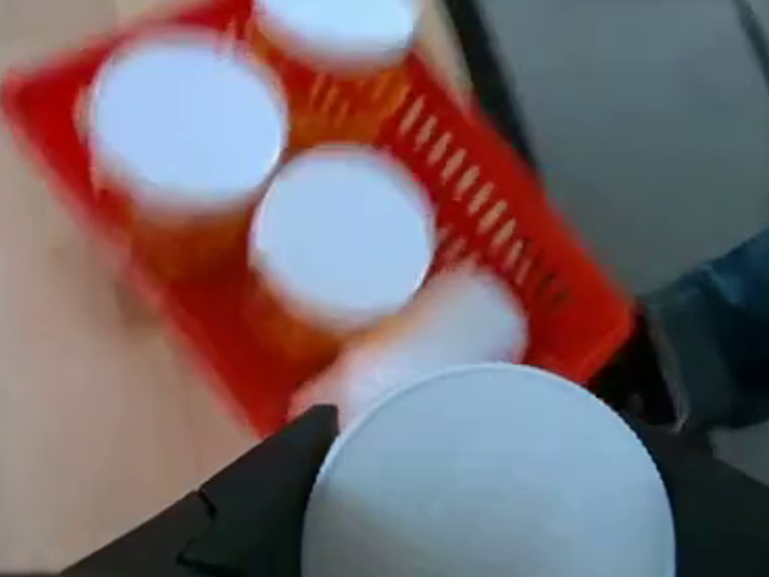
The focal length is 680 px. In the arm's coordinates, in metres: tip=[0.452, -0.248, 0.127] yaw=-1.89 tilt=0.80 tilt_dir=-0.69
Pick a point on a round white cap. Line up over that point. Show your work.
Round white cap: pixel (488, 550)
Where the gripper would land: (479, 447)
Error right in the picture ≈ -0.011 m
Error up in the picture ≈ -0.017 m
Picture right, in the arm's axes = (cos(yaw), sin(yaw)) = (cos(-1.89), sin(-1.89)) = (-0.314, -0.949)
Picture up, in the arm's axes = (-sin(yaw), cos(yaw)) = (0.949, -0.314)
Move = error right × picture right + error up × picture up = -0.011 × (-0.314, -0.949) + (-0.017) × (0.949, -0.314) = (-0.013, 0.016) m
New position = tip + move = (0.452, -0.248) + (-0.013, 0.016) = (0.439, -0.232) m
Distance to move = √((-0.013)² + 0.016²) = 0.021 m
Already lined up (within 0.02 m)? 0.021 ≥ 0.02, so no
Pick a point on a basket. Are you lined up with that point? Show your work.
Basket: pixel (503, 230)
Where the gripper would land: (479, 447)
Error right in the picture ≈ 0.041 m
Error up in the picture ≈ 0.085 m
Picture right, in the arm's axes = (cos(yaw), sin(yaw)) = (cos(-1.89), sin(-1.89)) = (-0.314, -0.949)
Picture up, in the arm's axes = (-sin(yaw), cos(yaw)) = (0.949, -0.314)
Move = error right × picture right + error up × picture up = 0.041 × (-0.314, -0.949) + 0.085 × (0.949, -0.314) = (0.068, -0.066) m
New position = tip + move = (0.452, -0.248) + (0.068, -0.066) = (0.520, -0.314) m
Distance to move = √(0.068² + (-0.066)²) = 0.095 m
Lined up (within 0.02 m)? 0.095 ≥ 0.02, so no
